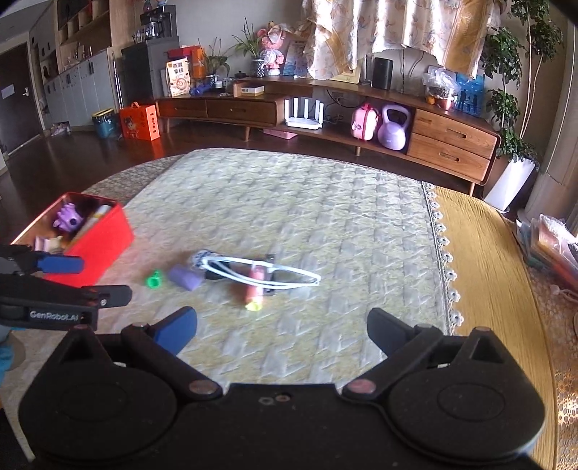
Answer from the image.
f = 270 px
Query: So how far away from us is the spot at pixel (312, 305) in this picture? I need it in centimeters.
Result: Around 28 cm.
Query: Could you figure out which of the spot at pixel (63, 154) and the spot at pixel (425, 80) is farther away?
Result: The spot at pixel (63, 154).
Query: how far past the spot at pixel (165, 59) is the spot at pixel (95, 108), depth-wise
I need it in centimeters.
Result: Around 52 cm.
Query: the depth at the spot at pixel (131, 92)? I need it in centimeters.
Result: Around 191 cm.
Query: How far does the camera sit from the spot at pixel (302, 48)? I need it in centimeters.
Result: Around 146 cm.
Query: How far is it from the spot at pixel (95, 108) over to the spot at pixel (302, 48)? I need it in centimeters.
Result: Around 244 cm.
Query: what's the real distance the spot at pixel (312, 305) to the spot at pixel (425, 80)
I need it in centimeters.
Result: Around 155 cm.
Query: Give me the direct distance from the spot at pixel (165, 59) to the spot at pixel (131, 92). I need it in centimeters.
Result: Around 48 cm.
